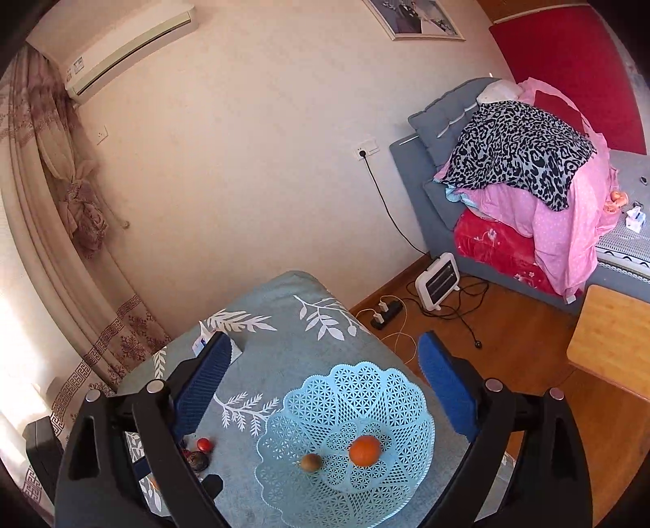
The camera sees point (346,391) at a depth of 30 centimetres.
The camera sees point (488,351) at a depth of 91 centimetres.
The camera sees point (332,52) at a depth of 110 centimetres.
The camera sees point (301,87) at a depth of 112 centimetres.
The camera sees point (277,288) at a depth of 67 centimetres.
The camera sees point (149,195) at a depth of 101 centimetres.
